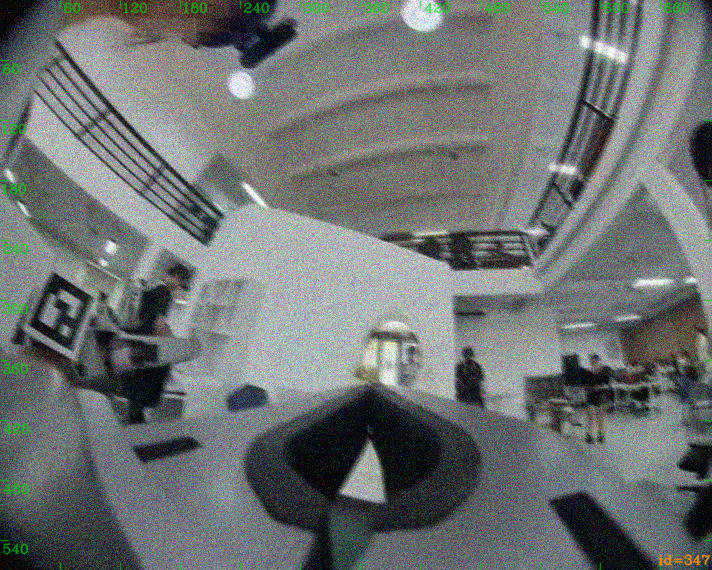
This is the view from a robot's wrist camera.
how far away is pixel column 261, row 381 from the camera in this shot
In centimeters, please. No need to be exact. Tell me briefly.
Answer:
Somewhere near 163 cm.
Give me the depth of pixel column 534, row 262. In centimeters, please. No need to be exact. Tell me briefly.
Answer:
The camera is 240 cm from pixel column 534, row 262.
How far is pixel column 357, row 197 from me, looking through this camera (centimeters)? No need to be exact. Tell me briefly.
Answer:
Roughly 556 cm.
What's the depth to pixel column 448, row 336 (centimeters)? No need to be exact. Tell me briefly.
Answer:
Maybe 130 cm.
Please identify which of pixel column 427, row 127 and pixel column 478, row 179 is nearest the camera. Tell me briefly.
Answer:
Closer: pixel column 427, row 127
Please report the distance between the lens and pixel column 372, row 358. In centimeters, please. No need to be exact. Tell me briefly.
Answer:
143 cm.
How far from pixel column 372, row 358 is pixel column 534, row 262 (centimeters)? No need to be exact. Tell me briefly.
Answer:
About 309 cm apart.
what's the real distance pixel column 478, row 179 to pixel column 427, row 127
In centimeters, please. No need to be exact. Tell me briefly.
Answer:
Around 196 cm.
